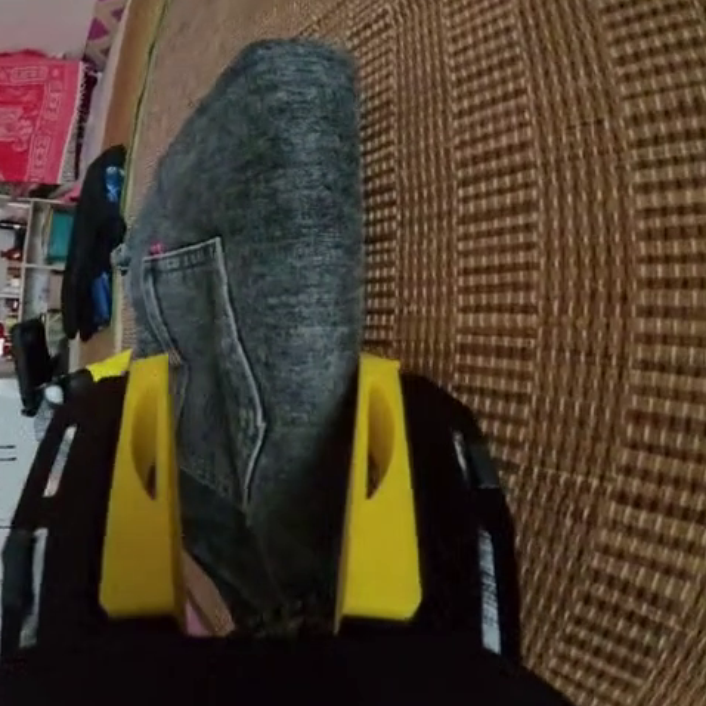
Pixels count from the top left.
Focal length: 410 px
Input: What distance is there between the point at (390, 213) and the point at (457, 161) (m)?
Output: ~0.042m
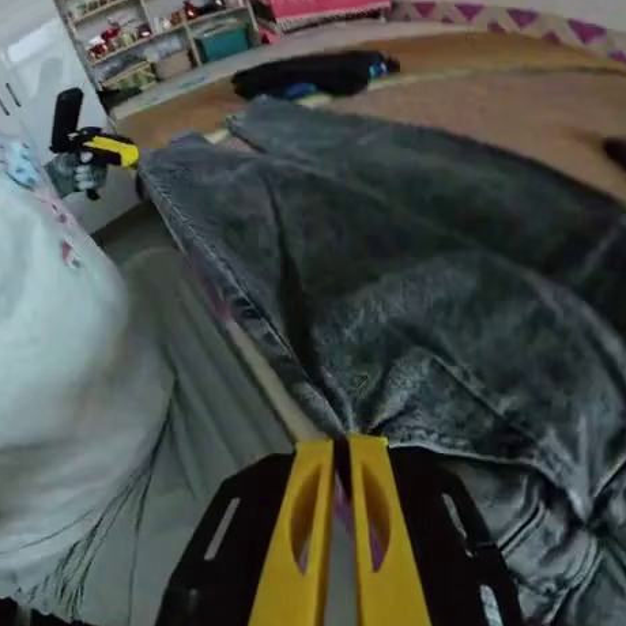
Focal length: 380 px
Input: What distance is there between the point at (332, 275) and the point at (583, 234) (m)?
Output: ~0.347m
